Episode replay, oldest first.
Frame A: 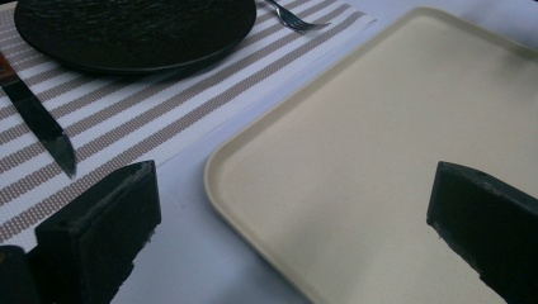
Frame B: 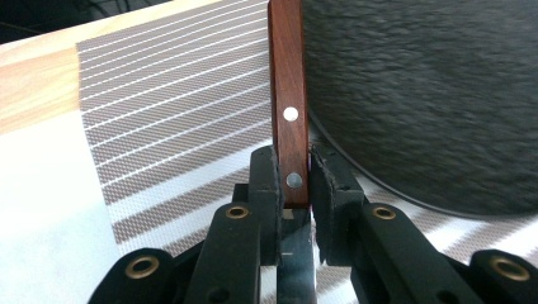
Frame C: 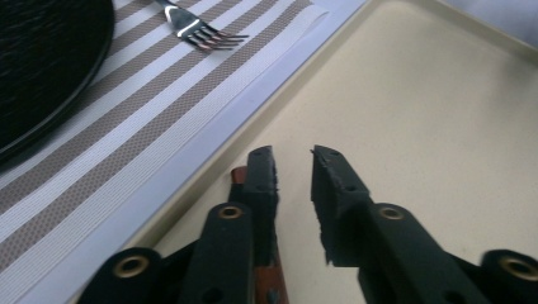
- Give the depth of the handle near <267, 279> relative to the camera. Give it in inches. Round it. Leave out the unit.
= 4
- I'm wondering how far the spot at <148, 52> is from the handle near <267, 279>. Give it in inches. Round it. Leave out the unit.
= 6
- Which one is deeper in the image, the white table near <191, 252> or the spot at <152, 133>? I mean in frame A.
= spot at <152, 133>
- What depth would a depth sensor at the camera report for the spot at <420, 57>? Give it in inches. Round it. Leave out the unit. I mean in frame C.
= 9
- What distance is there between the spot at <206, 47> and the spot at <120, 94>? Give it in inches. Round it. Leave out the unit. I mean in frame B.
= 3
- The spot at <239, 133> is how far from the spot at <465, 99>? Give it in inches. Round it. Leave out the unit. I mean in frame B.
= 6
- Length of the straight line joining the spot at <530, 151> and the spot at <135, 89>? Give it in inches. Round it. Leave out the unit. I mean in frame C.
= 10
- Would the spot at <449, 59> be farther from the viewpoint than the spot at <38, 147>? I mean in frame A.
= Yes
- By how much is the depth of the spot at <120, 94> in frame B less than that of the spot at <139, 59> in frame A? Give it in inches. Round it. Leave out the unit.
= 2
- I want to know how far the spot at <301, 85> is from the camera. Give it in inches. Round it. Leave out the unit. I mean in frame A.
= 10
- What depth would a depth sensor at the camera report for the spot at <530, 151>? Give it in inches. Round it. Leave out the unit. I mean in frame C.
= 7
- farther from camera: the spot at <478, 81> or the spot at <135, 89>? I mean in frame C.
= spot at <478, 81>
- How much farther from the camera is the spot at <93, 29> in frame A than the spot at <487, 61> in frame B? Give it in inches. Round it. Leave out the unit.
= 2
